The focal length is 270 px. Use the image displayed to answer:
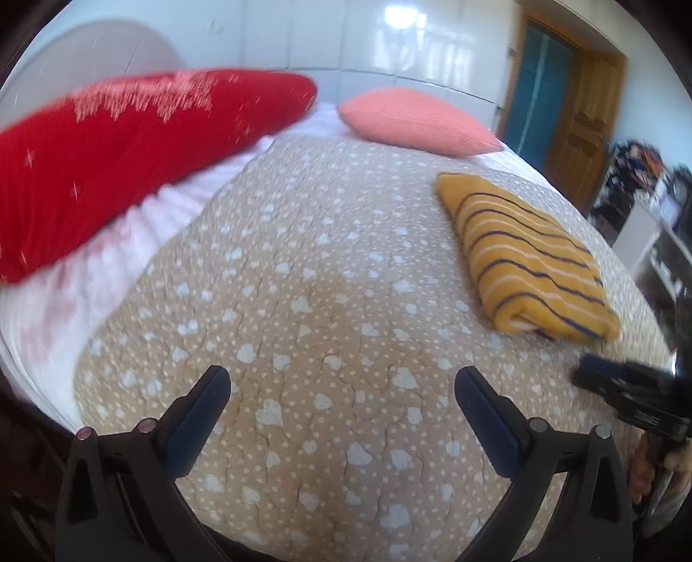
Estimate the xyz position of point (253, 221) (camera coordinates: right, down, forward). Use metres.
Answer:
(-0.099, -0.079, 0.289)

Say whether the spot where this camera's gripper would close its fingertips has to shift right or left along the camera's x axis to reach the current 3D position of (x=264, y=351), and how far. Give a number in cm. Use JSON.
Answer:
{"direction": "left", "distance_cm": 5.1}

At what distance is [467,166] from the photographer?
532 mm

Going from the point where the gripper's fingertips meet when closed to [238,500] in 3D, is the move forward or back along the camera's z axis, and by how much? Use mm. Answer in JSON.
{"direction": "back", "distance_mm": 19}

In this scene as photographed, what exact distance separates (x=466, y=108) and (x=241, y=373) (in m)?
2.217

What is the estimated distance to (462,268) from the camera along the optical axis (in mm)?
266

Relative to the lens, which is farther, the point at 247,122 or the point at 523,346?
the point at 247,122

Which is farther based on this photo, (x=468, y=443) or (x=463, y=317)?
(x=463, y=317)

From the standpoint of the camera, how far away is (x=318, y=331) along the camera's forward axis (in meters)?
0.195

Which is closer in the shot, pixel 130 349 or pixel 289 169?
pixel 130 349

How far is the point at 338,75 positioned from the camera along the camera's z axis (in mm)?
1505

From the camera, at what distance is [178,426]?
0.207 feet

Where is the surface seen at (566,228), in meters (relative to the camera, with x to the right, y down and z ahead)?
(0.468, -0.129, 0.394)

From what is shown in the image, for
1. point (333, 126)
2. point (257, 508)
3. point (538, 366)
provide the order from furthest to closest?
1. point (333, 126)
2. point (538, 366)
3. point (257, 508)

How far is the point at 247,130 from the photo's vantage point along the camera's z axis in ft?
1.443

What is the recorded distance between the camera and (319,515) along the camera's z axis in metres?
0.109

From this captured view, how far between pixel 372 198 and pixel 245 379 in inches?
11.44

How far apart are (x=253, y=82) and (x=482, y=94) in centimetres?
189.4

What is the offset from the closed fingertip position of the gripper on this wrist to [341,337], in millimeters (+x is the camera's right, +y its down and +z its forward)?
(1, 0, 62)

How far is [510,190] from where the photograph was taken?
0.473m

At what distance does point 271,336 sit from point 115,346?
0.440 ft

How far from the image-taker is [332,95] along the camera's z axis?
162.6cm

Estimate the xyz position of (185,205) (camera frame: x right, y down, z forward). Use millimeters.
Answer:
(-211, -117, 310)

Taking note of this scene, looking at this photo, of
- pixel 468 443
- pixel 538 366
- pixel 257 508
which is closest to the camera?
pixel 257 508

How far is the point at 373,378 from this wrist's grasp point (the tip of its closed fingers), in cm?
5.2

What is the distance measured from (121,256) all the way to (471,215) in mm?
409

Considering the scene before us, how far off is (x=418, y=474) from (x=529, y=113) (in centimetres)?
338.4
